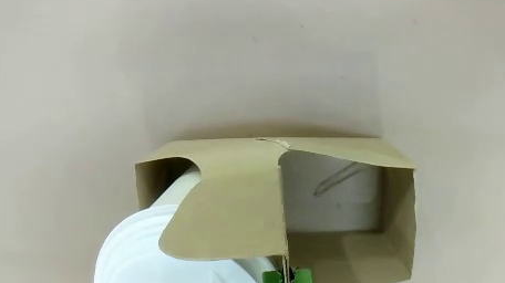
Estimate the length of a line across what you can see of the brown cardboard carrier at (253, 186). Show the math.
Physical span ≈ 20.6 cm
Edge pixels: (167, 144), (412, 264)
Span in pixels = √((412 − 167)² + (264 − 144)²) = 273 px
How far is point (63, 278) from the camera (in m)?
0.373
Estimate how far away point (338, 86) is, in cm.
30.7
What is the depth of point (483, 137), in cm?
31.5
